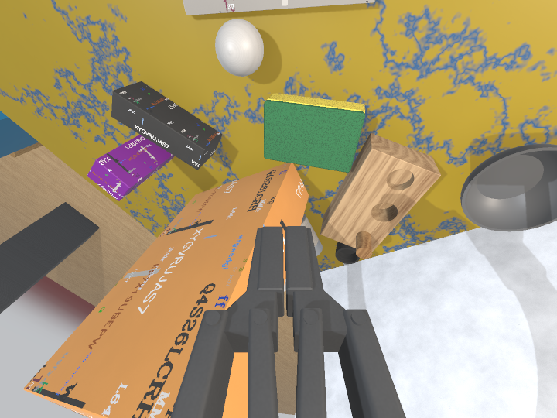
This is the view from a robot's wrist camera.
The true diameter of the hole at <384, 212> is 3 cm.
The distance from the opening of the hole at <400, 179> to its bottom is 1 cm.
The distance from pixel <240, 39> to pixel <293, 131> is 9 cm.
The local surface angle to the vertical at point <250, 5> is 90 degrees.
